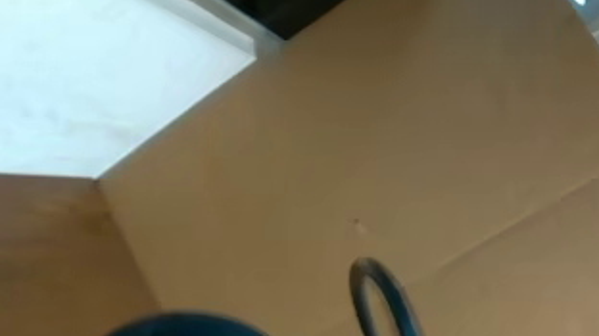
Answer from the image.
Q1. What depth would a depth sensor at the camera report for pixel (62, 277)?
1) 44.7 cm 2) 123.0 cm 3) 87.7 cm 4) 62.6 cm
A1. 3)

Q2. How far apart, point to point, are pixel (590, 223) and pixel (189, 168)?
1) 38.6 cm 2) 24.8 cm 3) 60.1 cm 4) 93.5 cm
A2. 3)

Q3. What distance is pixel (185, 144) from the camera at?
1) 102.1 cm 2) 199.2 cm
A3. 1)

Q4. How much farther than pixel (569, 313) is pixel (317, 240) from the camera?
1) 30.3 cm 2) 15.0 cm
A4. 2)

Q5. Let me know the depth of pixel (569, 131).
1) 17.2 cm 2) 77.7 cm 3) 36.6 cm
A5. 2)

Q6. What's the camera depth reading for pixel (189, 168)?
1) 23.1 cm 2) 48.5 cm 3) 101.6 cm 4) 213.1 cm
A6. 3)

Q7. Tell me the distance between pixel (185, 144) and pixel (62, 277).
1) 105.6 cm 2) 28.2 cm 3) 54.5 cm
A7. 2)

